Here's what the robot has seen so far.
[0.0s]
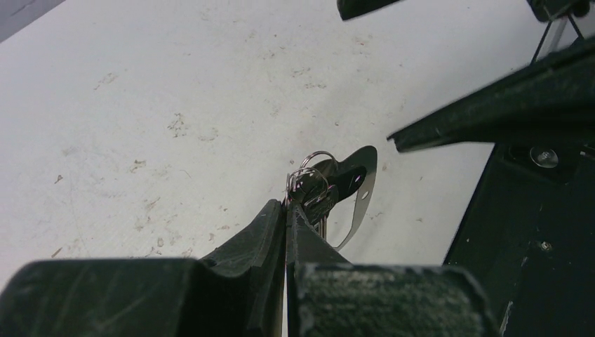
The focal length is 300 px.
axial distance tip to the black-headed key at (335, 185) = 1 centimetre
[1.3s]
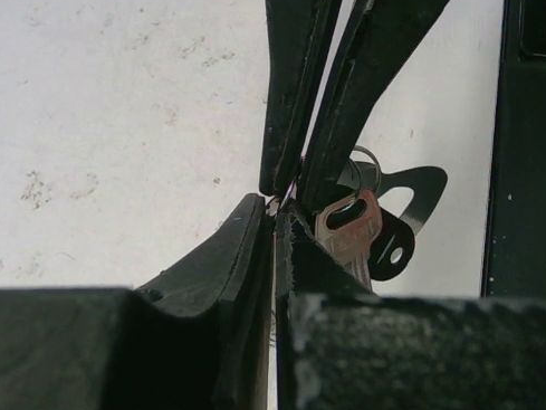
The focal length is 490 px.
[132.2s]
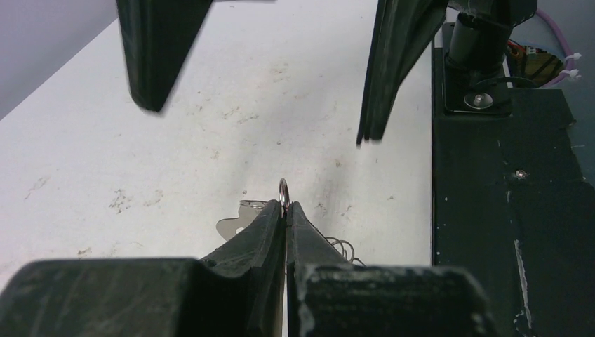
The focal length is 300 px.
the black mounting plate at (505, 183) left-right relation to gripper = right
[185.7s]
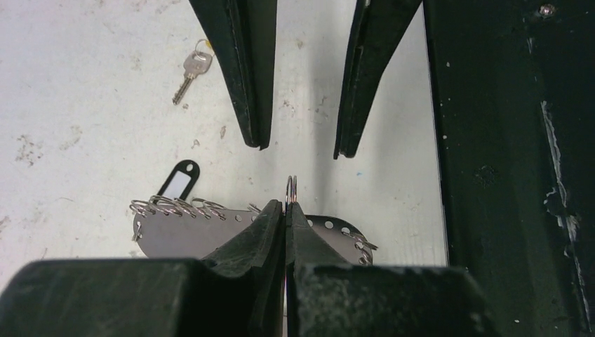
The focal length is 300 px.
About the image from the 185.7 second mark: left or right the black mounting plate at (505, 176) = right
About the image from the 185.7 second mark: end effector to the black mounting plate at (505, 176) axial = 4 centimetres
